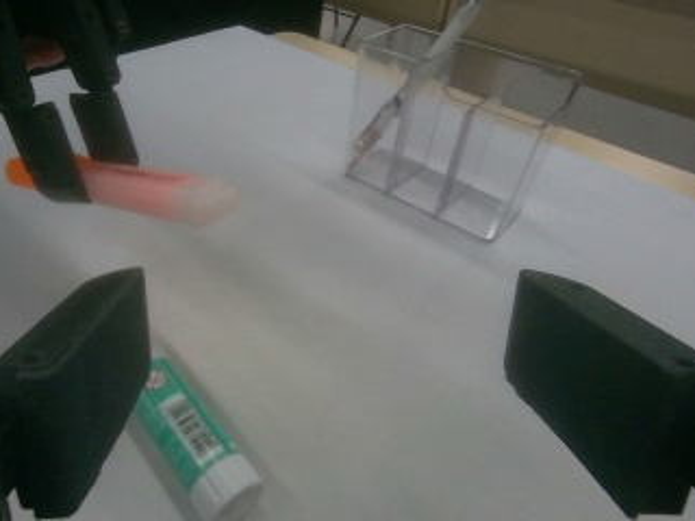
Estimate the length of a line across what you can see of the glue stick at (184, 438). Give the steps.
Actual span: about 2.4 cm
Endpoints: (163, 455), (213, 417)
Span in pixels = sqrt((213 - 163)^2 + (455 - 417)^2) = 63 px
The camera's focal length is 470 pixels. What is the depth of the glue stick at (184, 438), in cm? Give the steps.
Depth = focal length * actual span / span in pixels = 470 * 2.4 / 63 = 17.9 cm
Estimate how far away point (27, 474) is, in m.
0.064
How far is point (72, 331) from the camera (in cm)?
7.1
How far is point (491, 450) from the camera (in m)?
0.212
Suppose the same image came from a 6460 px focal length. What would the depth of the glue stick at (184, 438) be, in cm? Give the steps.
Depth = focal length * actual span / span in pixels = 6460 * 2.4 / 63 = 246.1 cm
